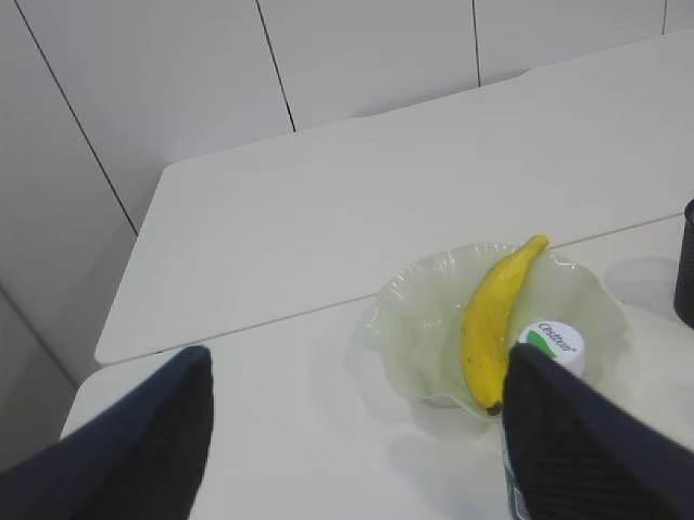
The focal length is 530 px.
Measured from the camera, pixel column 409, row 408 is 48.0 centimeters away.
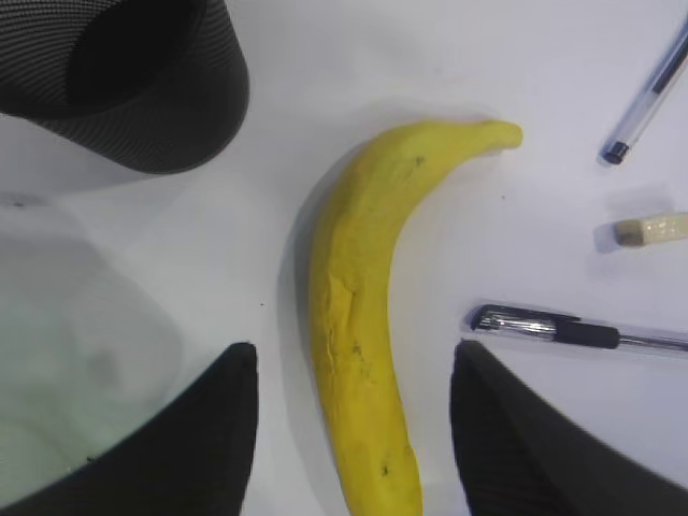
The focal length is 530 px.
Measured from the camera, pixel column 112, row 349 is 23.9 centimeters away.
